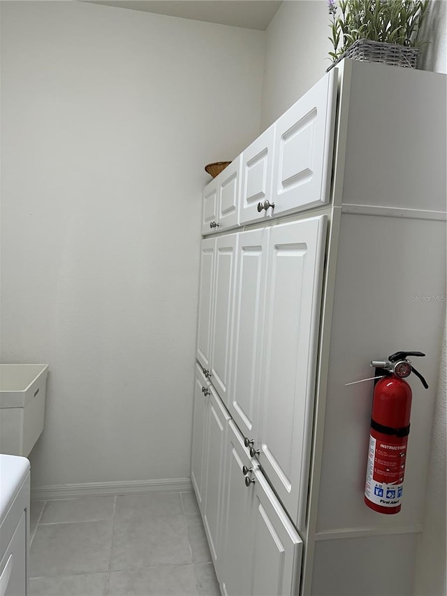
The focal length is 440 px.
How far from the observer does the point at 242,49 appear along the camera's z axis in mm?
2564

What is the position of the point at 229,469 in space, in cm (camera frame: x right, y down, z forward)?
(2, 67, 172)

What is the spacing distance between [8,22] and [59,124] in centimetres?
57

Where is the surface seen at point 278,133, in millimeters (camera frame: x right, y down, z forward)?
(160, -481, 1283)

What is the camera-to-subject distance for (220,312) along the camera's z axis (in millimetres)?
2012

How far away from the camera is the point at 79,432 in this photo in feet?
8.58

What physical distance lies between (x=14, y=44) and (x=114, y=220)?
1048 millimetres

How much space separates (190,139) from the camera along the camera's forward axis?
258cm

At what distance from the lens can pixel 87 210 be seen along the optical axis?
2.49 meters

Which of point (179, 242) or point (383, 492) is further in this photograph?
point (179, 242)

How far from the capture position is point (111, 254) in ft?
8.34

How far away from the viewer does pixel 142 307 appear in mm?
2609

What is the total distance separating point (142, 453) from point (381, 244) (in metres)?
2.18

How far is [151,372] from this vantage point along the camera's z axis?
2658 mm

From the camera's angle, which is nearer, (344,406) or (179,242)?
(344,406)

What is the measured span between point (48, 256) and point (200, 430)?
4.24ft

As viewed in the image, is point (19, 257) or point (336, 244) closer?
point (336, 244)

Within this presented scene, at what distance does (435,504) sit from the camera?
3.58ft

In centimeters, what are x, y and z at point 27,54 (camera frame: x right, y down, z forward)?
(-105, -131, 236)

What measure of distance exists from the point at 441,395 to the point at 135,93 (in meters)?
2.23

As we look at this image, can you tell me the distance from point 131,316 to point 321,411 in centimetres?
176
